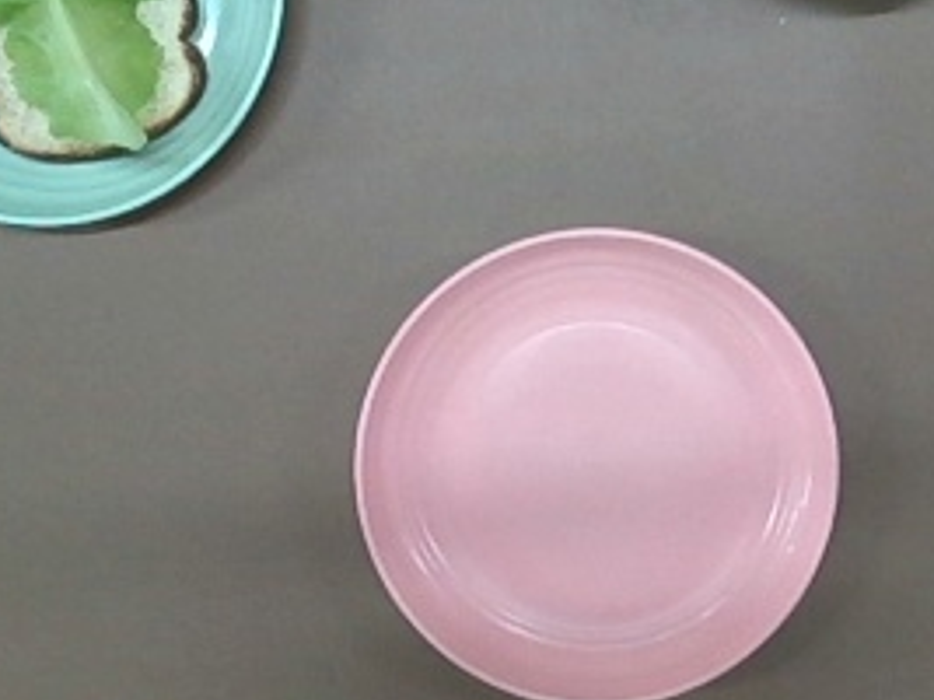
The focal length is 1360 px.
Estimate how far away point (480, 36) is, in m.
0.569
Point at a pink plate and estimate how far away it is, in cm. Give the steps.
Pixel: (592, 435)
Endpoints: (358, 469), (837, 469)
Span in pixels = 837 − 358 = 479 px
Physical span ≈ 19.7 cm
Distance from the camera = focal length × physical span / span in pixels = 1360 × 19.7 / 479 = 55.9 cm
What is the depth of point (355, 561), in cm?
58.1
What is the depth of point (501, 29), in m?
0.569
